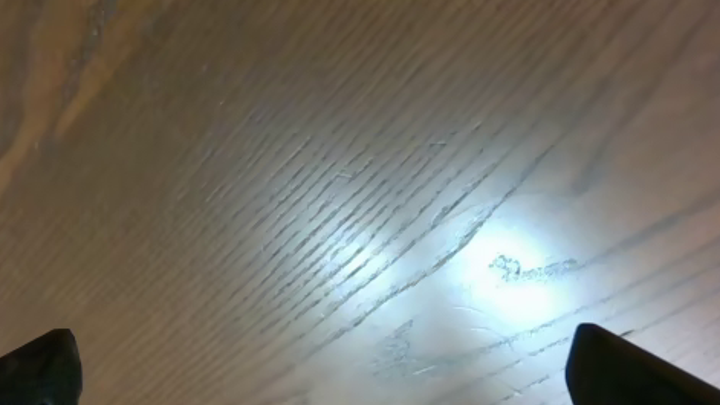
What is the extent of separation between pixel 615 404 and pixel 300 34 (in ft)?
0.525

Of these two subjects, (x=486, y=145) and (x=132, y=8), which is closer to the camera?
(x=132, y=8)

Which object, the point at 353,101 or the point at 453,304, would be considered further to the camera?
the point at 453,304

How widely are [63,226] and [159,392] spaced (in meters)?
0.109

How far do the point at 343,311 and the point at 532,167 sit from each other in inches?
4.43

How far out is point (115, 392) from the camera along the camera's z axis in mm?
270

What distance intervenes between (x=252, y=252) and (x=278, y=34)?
4.01 inches

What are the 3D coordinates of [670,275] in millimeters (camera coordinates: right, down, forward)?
(146, 35, 248)

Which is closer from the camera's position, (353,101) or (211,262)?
(353,101)

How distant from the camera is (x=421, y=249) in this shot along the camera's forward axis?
0.778 feet

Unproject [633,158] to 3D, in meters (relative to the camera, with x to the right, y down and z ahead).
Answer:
(0.116, -0.019, 0.221)

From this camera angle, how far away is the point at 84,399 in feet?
0.894

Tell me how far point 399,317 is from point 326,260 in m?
0.049

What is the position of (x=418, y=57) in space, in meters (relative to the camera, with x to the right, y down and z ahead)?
(0.023, -0.058, 0.198)

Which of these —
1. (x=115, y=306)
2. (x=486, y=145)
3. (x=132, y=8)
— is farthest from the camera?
(x=115, y=306)

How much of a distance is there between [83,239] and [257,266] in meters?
0.085

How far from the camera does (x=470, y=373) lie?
27.1 cm

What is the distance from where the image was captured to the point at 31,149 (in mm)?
208

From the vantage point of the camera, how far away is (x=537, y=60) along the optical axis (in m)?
0.201

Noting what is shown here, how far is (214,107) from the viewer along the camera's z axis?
0.667ft

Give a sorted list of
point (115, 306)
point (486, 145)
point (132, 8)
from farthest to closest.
point (115, 306)
point (486, 145)
point (132, 8)

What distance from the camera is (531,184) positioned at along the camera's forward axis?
224mm

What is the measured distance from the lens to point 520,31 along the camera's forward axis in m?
0.196
